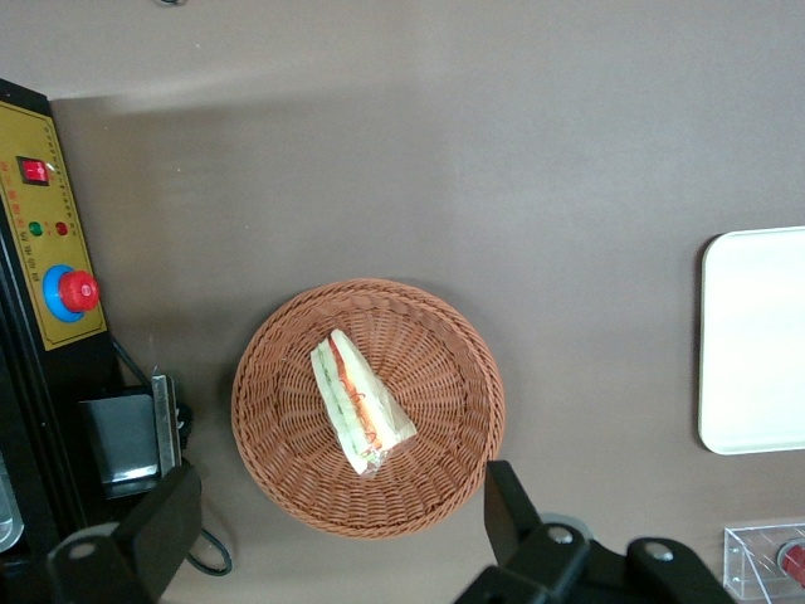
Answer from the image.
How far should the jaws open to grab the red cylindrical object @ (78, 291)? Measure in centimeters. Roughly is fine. Roughly 4 cm
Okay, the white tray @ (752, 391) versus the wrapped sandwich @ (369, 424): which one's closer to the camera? The wrapped sandwich
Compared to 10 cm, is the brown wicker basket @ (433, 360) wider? Yes
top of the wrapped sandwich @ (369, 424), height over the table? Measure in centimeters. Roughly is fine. Roughly 13 cm
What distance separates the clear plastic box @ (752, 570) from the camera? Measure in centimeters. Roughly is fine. Roughly 61 cm
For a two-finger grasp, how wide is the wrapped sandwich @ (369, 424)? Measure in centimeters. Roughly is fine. Roughly 7 cm
